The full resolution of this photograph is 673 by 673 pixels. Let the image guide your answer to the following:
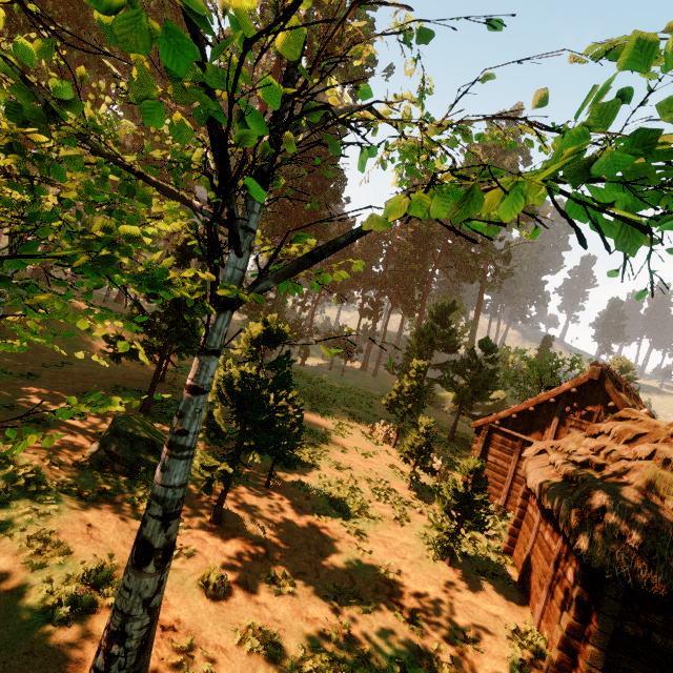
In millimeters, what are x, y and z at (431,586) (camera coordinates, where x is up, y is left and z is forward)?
(-7358, -2804, 9914)

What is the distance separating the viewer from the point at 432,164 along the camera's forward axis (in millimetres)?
7391

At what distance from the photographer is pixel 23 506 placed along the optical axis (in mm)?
7430

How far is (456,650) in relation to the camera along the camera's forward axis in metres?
8.04

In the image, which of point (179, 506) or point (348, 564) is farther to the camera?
point (348, 564)

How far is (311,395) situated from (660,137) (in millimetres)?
27831

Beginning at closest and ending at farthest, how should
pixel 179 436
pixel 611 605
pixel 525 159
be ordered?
pixel 179 436 → pixel 611 605 → pixel 525 159

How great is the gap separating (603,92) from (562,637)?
33.5 ft

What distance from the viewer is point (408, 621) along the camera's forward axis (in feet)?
27.8

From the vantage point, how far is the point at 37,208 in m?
4.52

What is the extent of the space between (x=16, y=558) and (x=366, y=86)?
9841mm

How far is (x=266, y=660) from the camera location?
6.32 m

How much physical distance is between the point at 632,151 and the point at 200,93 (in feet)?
13.7

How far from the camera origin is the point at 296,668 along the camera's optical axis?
641 centimetres

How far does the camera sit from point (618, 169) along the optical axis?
7.18 feet

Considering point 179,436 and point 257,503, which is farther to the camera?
point 257,503

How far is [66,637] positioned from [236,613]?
2.98 m

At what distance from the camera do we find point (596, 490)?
25.6 feet

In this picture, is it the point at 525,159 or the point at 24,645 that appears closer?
the point at 24,645

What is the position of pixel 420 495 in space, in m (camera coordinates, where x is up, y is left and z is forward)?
(-7.50, -3.94, 15.84)

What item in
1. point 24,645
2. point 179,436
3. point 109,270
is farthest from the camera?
point 24,645

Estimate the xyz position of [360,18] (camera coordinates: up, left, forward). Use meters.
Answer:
(32.58, -2.42, 34.47)

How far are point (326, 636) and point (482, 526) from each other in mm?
5860
